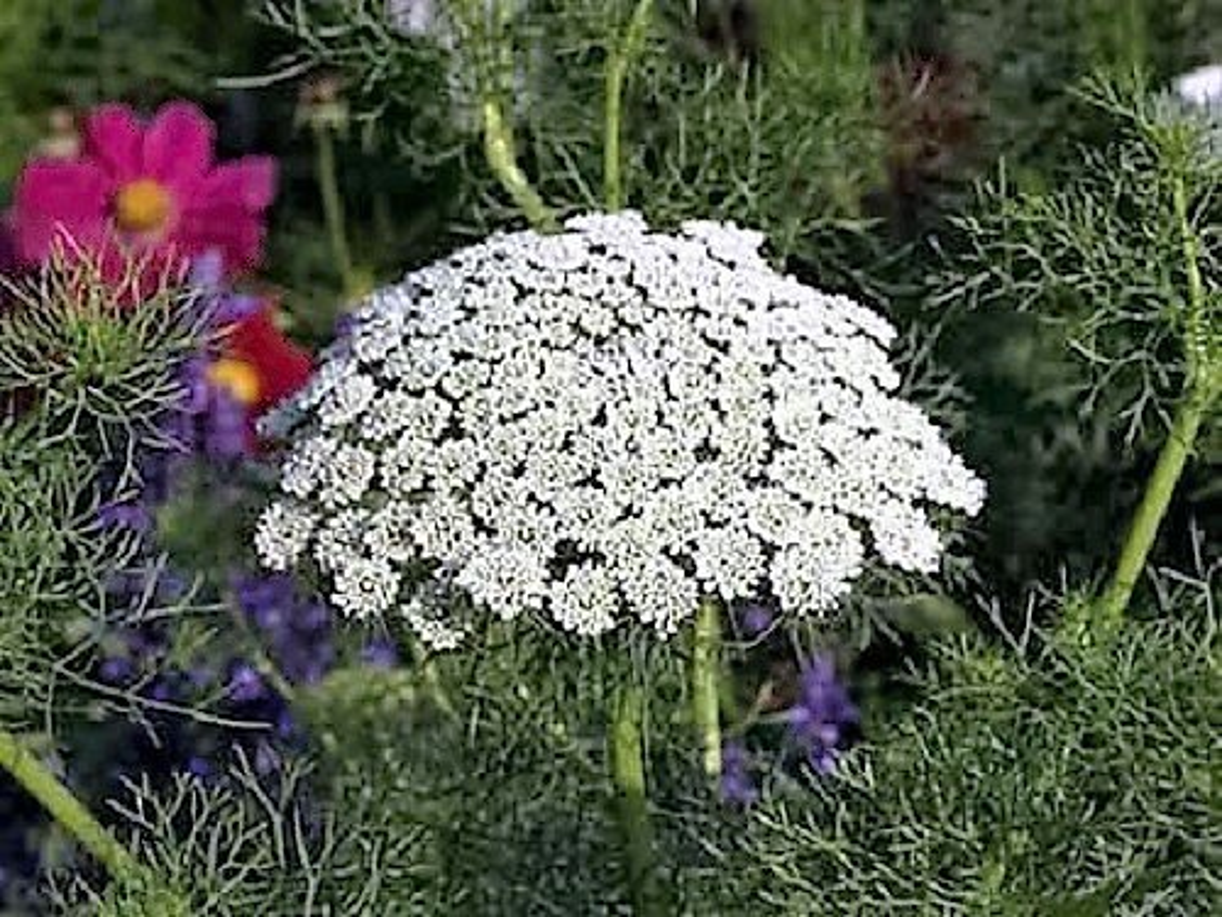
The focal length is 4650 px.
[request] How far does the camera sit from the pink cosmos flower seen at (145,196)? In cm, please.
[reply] 111.2 cm.
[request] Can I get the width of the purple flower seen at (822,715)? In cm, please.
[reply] 1.4 cm.
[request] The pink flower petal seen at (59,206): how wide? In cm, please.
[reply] 2.4 cm.
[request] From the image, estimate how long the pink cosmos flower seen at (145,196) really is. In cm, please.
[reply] 6.2 cm.
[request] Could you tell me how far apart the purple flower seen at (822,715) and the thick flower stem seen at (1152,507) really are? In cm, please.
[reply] 15.5 cm.
